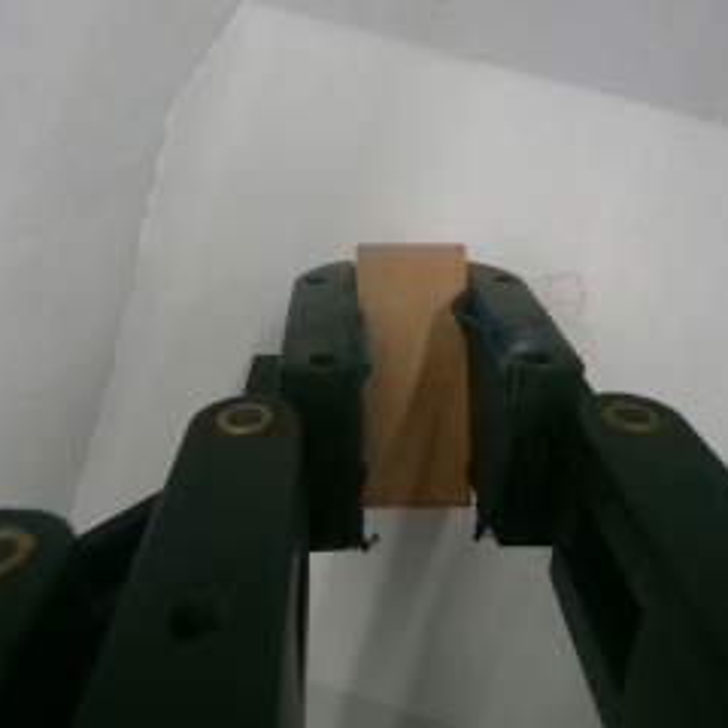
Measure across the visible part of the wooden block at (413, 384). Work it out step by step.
Actual size ≈ 3.9 cm
Opposite edges: (410, 243), (416, 503)
Apparent size = √((416 − 410)² + (503 − 243)²) = 260 px
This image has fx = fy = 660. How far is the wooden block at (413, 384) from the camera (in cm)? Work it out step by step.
Distance = focal length × actual size ÷ apparent size = 660 × 3.9 ÷ 260 = 9.9 cm
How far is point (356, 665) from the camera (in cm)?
10.6
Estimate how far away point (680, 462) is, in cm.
6.9
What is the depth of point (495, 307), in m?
0.090
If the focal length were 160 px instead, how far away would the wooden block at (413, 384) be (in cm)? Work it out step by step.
Distance = focal length × actual size ÷ apparent size = 160 × 3.9 ÷ 260 = 2.4 cm
